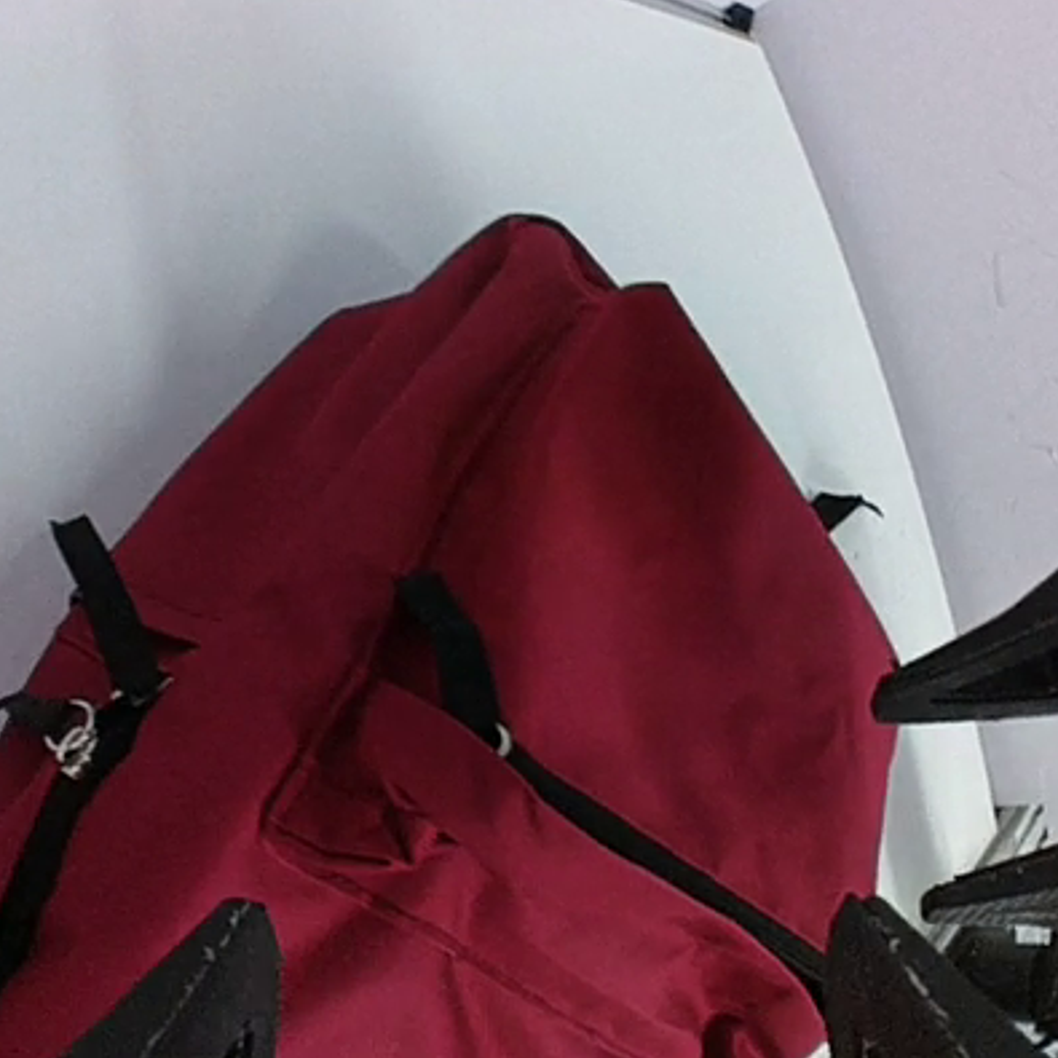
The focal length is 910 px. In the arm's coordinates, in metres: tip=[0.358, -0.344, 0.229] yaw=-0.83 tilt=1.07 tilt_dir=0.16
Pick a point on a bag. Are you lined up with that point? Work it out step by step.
Bag: at (483, 662)
Spot straight below the gripper: (224, 877)
Error right in the picture ≈ 0.048 m
Error up in the picture ≈ 0.048 m
Picture right, in the arm's axes = (cos(yaw), sin(yaw)) = (cos(-0.83), sin(-0.83)) = (0.675, -0.738)
Picture up, in the arm's axes = (-sin(yaw), cos(yaw)) = (0.738, 0.675)
Move = error right × picture right + error up × picture up = 0.048 × (0.675, -0.738) + 0.048 × (0.738, 0.675) = (0.068, -0.003) m
Target = tip + move = (0.358, -0.344) + (0.068, -0.003) = (0.426, -0.347) m
Distance to move = √(0.068² + (-0.003)²) = 0.068 m
Lined up (within 0.02 m)? 0.068 ≥ 0.02, so no
